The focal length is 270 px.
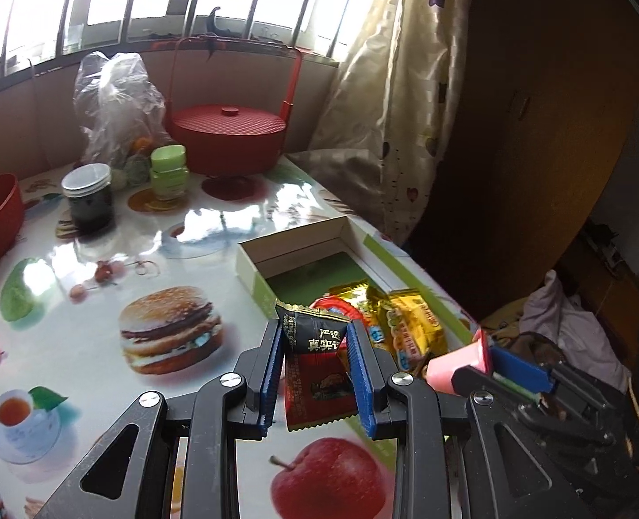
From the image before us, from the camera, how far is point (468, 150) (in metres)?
0.75

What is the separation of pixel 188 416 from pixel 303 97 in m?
0.76

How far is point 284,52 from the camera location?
53.0 cm

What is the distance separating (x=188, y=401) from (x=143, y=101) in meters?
0.42

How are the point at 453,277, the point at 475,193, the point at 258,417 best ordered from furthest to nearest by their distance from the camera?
the point at 453,277, the point at 475,193, the point at 258,417

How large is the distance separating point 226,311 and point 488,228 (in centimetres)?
92.8

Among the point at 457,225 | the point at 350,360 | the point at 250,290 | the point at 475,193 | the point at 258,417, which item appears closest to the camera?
the point at 258,417

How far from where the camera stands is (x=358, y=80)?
63.7 cm

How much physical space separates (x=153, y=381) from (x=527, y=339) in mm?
913

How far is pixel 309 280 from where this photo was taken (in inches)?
11.16

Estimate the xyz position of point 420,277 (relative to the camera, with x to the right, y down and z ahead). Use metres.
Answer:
(0.131, 0.024, 0.337)

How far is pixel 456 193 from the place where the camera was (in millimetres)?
877

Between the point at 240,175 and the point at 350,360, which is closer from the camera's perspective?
the point at 350,360

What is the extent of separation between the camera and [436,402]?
0.07 m

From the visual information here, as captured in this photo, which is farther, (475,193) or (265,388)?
(475,193)

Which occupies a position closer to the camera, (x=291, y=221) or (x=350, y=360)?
(x=350, y=360)

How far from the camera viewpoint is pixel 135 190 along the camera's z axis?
32.2 cm

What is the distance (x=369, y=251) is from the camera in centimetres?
31.9

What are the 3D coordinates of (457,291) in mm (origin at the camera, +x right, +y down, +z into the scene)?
(559, 128, 997)

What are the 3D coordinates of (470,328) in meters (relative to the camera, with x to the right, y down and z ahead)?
(0.188, 0.086, 0.292)

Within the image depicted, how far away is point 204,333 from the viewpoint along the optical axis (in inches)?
8.23

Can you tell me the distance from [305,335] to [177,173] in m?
0.31

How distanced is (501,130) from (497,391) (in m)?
0.91
